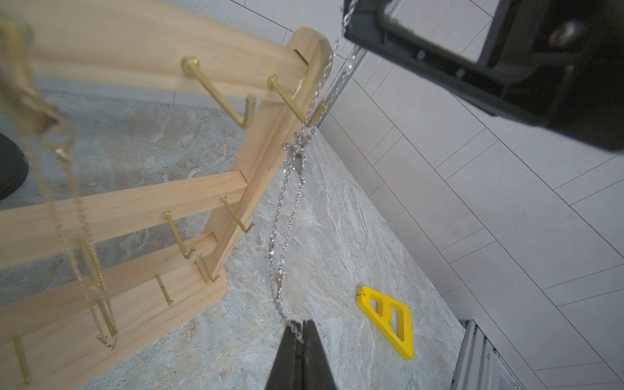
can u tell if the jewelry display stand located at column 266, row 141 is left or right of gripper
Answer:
left
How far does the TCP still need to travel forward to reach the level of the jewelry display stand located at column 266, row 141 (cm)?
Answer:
8.8 cm along the approach axis.
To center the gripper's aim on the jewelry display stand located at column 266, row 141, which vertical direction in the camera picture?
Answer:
Up, in the camera frame.
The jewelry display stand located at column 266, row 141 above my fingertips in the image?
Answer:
Yes.
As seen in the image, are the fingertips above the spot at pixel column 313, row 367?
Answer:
Yes.
